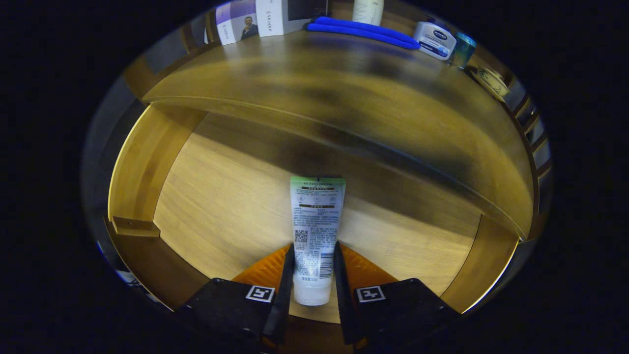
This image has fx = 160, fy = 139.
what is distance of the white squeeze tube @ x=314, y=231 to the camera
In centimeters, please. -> 12.3 cm
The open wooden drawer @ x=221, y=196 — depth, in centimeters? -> 16.8 cm
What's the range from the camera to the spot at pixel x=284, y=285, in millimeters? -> 78 mm
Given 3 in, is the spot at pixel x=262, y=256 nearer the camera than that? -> nope
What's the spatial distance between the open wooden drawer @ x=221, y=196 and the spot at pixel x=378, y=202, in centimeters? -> 18.1 cm
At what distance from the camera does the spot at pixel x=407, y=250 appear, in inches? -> 5.8 in
